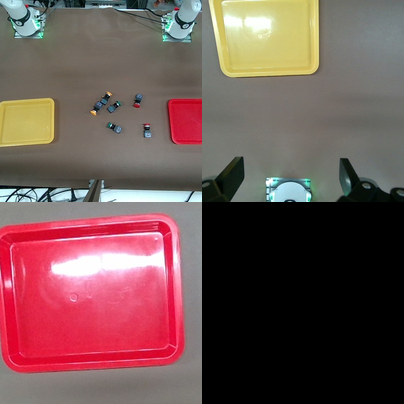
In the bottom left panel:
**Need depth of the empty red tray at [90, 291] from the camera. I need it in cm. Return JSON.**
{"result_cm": 57.8}

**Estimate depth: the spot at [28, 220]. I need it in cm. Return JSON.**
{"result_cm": 59.3}

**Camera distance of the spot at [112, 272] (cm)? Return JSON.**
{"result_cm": 57.5}

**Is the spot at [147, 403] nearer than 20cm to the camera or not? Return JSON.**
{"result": false}

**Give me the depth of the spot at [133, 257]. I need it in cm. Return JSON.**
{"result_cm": 57.2}

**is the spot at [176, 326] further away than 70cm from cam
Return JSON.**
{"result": false}

